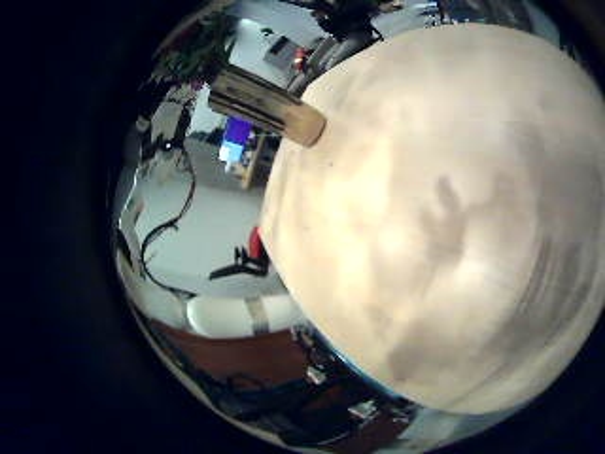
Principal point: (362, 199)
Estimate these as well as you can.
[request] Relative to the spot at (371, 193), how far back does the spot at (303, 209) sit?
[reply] 11.1 cm
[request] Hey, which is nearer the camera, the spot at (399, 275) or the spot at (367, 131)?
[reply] the spot at (399, 275)
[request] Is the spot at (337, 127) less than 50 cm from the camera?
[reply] yes
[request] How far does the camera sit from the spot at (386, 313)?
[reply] 13.3 cm
